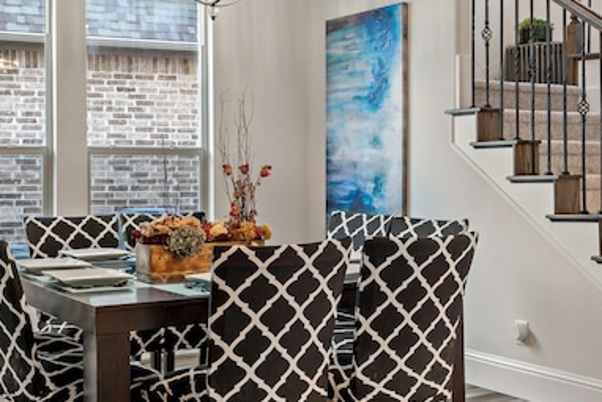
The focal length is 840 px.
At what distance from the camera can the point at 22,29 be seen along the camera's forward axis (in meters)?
4.96

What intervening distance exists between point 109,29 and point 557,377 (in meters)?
3.31

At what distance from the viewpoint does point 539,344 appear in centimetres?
441

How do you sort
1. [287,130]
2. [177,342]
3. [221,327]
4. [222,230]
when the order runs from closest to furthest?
[221,327]
[222,230]
[177,342]
[287,130]

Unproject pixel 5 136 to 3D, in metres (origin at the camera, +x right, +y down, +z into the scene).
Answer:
(-1.76, -0.38, 4.91)

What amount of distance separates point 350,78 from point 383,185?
0.79m

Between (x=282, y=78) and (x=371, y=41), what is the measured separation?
31.9 inches

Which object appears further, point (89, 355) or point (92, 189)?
point (92, 189)

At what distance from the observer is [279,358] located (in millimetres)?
2572

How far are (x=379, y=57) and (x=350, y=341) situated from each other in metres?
2.41

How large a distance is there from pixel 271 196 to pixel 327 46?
3.64 ft

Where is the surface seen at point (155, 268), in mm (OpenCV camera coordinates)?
(-558, 259, 3204)

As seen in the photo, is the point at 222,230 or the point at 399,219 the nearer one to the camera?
the point at 222,230

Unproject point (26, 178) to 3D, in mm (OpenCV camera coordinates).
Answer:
(-1656, -133, 4986)

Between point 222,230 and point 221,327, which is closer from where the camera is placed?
point 221,327

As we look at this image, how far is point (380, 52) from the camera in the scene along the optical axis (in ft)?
17.5

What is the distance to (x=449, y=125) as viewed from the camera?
4.85m

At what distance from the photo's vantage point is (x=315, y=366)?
267 centimetres

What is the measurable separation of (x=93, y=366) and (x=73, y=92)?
9.31 ft

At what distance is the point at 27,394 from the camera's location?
2.78m

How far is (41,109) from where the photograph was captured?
504cm

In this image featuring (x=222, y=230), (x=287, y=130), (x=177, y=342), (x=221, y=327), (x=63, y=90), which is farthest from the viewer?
(x=287, y=130)

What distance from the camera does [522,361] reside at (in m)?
4.51
